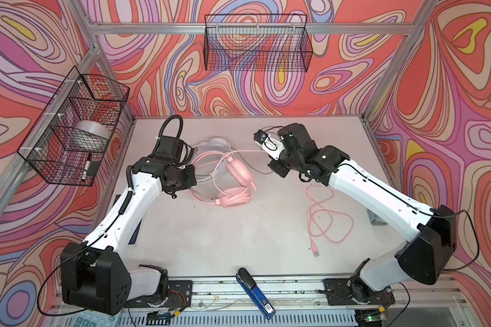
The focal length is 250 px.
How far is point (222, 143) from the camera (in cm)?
101.7
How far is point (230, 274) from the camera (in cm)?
77.9
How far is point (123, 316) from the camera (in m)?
0.704
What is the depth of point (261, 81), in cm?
114.3
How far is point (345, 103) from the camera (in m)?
1.245
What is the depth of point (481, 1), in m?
0.699
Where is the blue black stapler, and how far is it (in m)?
(263, 303), 0.693 m
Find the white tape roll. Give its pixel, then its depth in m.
(85, 134), 0.711 m
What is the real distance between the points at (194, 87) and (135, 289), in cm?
84.1
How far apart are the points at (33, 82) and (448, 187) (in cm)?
127.9
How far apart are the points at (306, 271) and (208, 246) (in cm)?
33.1
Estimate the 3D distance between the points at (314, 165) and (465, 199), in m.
0.549
